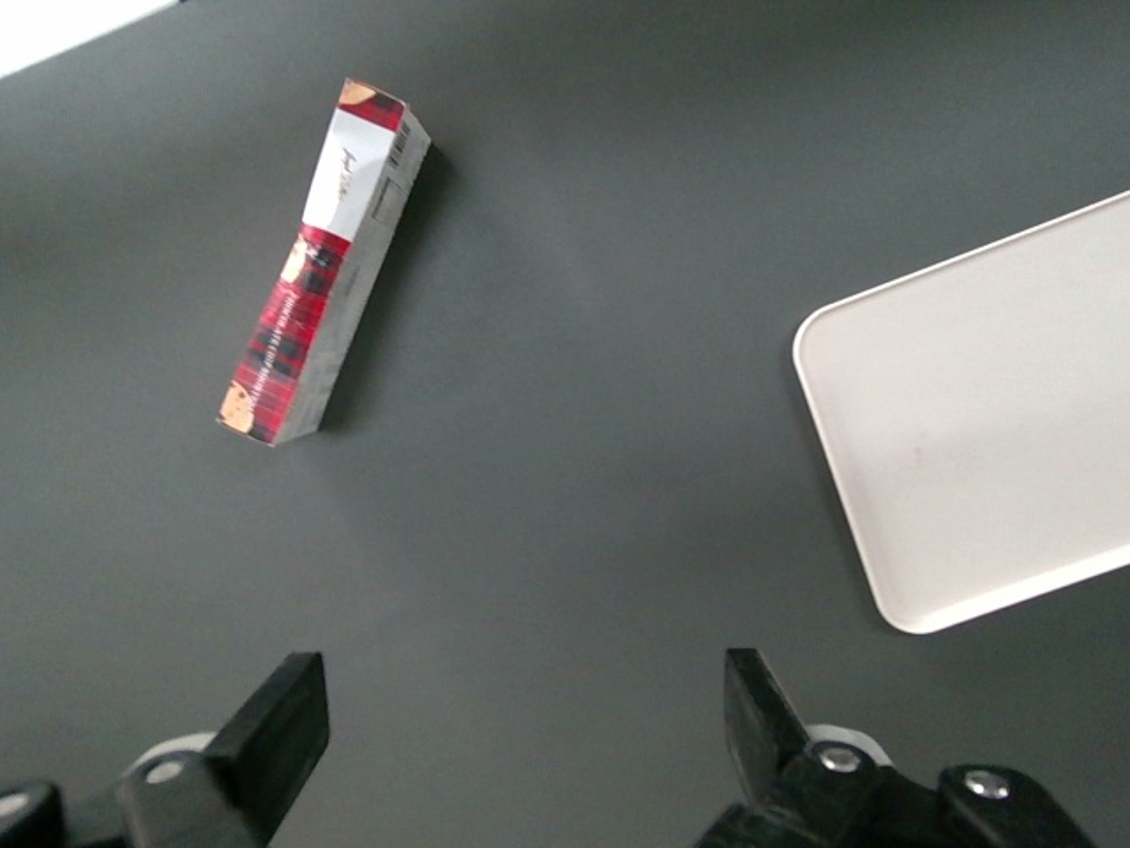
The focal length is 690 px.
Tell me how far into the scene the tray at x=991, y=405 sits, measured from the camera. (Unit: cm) It's roughly 50.9 centimetres from the lens.
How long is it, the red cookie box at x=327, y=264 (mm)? Maybe 234 millimetres.
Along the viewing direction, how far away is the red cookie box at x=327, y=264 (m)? About 0.429 metres.
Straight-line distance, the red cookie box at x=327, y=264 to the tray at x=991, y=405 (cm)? They're about 48.2 centimetres apart.
